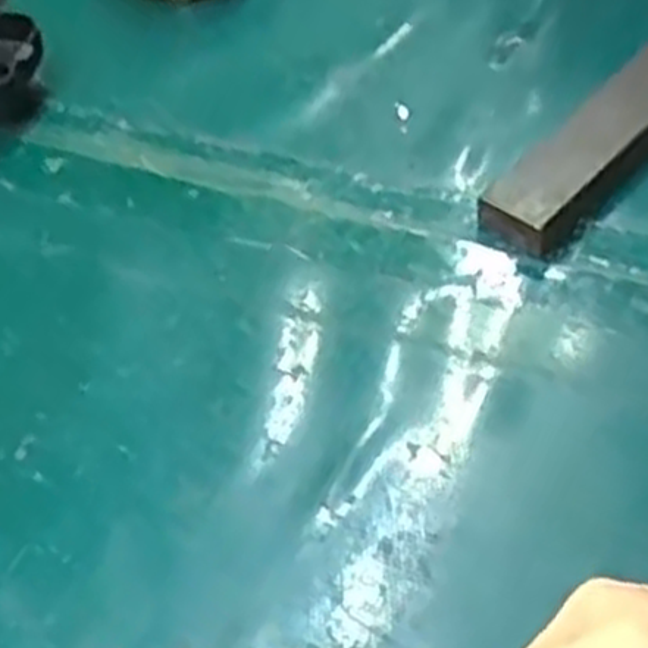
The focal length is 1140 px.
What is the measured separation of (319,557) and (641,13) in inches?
11.75

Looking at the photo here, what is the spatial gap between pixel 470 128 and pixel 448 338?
0.380ft

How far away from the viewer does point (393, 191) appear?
454mm

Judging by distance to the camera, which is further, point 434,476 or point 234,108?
point 234,108

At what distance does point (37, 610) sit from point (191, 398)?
0.089m

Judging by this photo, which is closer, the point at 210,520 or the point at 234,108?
the point at 210,520

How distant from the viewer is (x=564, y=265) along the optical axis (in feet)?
1.362

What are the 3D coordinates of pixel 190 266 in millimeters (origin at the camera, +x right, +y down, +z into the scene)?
(-52, -22, 440)

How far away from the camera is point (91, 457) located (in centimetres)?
38.9

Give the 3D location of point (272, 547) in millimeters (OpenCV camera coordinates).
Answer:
(-16, 71, 358)

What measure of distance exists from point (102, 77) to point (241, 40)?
0.221 feet

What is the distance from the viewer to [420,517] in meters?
0.359

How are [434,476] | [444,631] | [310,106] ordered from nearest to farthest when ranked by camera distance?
[444,631] → [434,476] → [310,106]

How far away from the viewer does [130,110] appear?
1.646 ft

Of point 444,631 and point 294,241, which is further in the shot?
point 294,241

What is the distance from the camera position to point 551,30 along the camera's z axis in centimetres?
50.7

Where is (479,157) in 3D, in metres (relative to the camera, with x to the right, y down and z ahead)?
(0.063, -0.067, 0.460)

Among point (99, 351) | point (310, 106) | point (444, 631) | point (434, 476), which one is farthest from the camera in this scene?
point (310, 106)

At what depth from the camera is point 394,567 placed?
350 mm

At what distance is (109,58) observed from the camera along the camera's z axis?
0.523 metres

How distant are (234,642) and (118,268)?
166 millimetres

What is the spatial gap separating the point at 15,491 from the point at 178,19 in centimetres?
26.3

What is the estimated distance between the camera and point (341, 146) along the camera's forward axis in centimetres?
47.2
